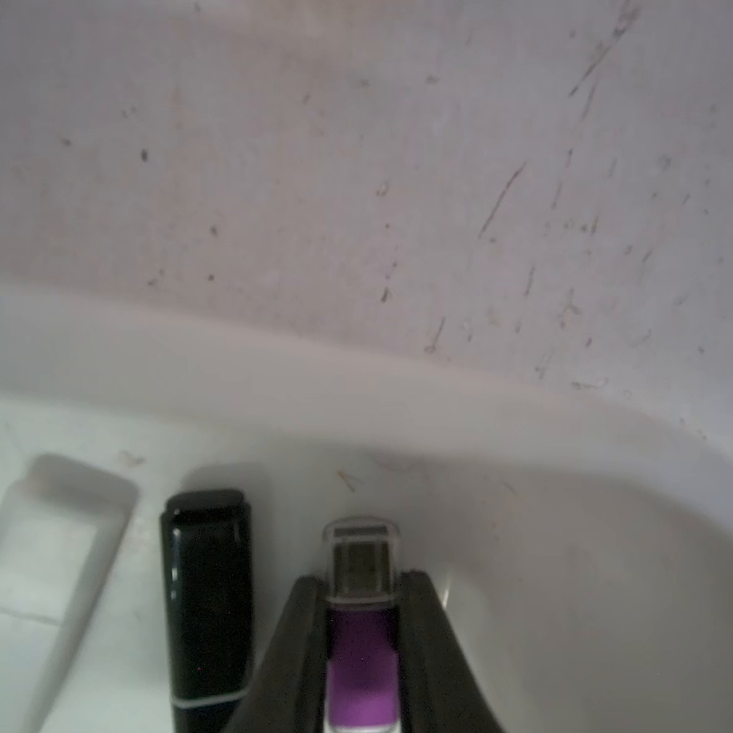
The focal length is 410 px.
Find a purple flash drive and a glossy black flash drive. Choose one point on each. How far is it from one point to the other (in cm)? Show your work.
Purple flash drive: pixel (360, 664), depth ≈ 7.9 cm
Glossy black flash drive: pixel (209, 600), depth ≈ 8.6 cm
Difference across the image ≈ 3.2 cm
Depth difference = 8.6 − 7.9 = 0.7 cm
Straight-line distance = √(difference across the image² + depth difference²) = √(3.2² + 0.7²) = 3.3 cm
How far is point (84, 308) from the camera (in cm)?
8.0
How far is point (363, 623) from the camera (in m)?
0.080
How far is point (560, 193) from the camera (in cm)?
9.9
